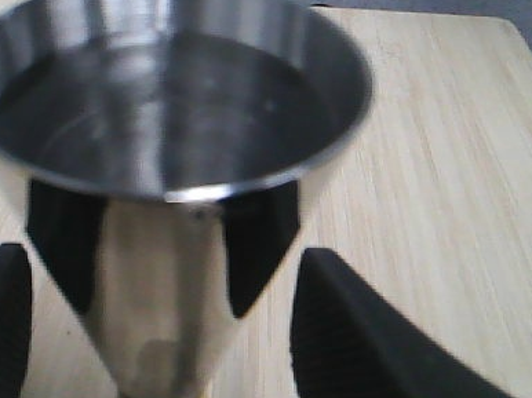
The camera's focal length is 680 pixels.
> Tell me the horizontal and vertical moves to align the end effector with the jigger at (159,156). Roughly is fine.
Left: 0 centimeters, up: 3 centimeters.
